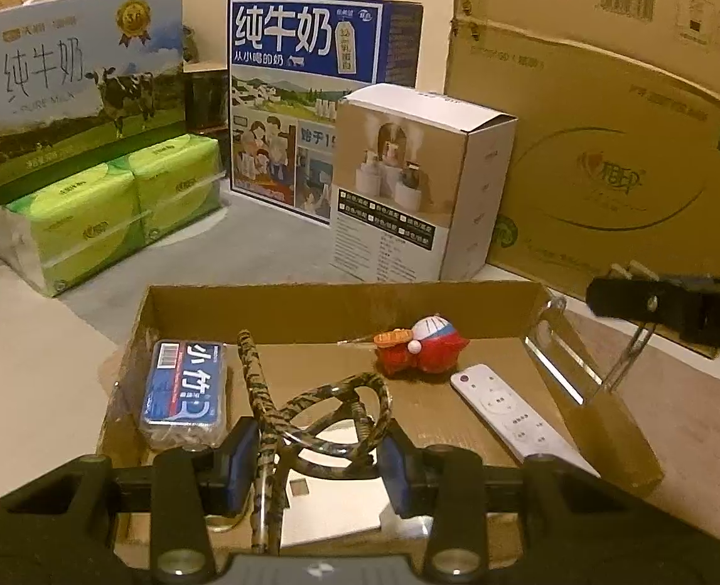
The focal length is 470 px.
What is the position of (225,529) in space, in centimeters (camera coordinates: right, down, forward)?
(-7.6, 13.7, 23.8)

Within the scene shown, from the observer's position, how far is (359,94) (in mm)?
413

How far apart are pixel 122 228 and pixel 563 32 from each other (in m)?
0.498

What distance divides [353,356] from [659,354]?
341 mm

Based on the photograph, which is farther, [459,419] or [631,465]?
[459,419]

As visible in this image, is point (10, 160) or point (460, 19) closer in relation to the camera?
point (10, 160)

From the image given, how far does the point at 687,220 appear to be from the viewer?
0.393 meters

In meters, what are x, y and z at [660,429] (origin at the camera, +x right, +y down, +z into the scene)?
(0.276, 0.119, 0.348)

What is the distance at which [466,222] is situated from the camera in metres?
0.423

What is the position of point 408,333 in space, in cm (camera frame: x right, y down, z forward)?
(3.7, 3.1, 35.9)

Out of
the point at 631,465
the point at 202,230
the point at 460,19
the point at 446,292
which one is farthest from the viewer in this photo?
the point at 202,230

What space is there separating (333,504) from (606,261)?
1.277 ft

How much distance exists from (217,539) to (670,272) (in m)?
0.490

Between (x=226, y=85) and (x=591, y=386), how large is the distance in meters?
0.556

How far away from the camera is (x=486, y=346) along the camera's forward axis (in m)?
0.415

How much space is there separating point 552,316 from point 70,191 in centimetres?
47.2

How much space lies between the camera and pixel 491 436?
33.0cm

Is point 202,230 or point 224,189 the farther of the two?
point 224,189

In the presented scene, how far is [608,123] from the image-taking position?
15.63 inches

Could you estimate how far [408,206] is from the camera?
0.413 metres

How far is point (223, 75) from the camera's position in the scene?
56.2 cm

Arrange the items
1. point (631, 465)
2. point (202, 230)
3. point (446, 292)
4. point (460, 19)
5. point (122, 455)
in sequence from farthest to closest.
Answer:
point (202, 230) > point (460, 19) > point (446, 292) > point (631, 465) > point (122, 455)

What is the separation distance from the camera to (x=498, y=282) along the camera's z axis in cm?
38.9
